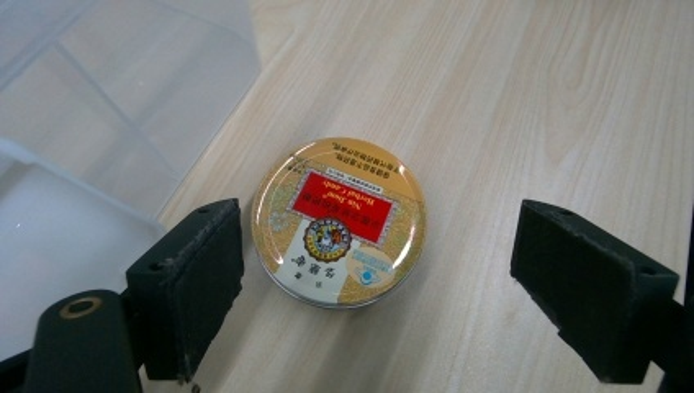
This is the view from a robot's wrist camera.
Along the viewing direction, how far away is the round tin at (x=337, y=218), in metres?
0.142 metres
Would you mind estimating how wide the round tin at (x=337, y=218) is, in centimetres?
6.8 centimetres
